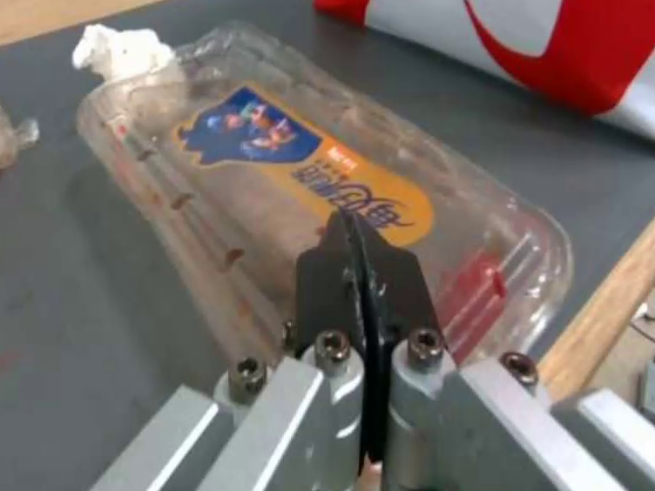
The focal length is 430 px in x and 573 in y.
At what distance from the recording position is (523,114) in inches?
10.09

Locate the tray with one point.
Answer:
[243,154]

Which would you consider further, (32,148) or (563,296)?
(32,148)

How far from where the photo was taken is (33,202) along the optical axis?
20.4cm

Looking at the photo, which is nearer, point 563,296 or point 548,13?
point 563,296

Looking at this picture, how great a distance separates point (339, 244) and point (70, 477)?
98 mm

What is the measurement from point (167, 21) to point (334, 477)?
13.40 inches

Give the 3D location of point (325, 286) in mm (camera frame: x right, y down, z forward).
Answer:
(-1, 8, 115)

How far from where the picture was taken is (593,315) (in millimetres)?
169

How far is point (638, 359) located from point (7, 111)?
1.299 m

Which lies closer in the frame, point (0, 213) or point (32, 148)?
point (0, 213)

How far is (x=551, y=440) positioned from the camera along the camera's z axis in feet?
0.231

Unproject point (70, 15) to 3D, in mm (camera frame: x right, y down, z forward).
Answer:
(-233, -157, 370)

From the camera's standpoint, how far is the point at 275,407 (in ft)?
0.258

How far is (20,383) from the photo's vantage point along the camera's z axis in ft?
0.473

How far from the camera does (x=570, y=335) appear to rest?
164 millimetres

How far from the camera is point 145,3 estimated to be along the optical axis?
15.12 inches
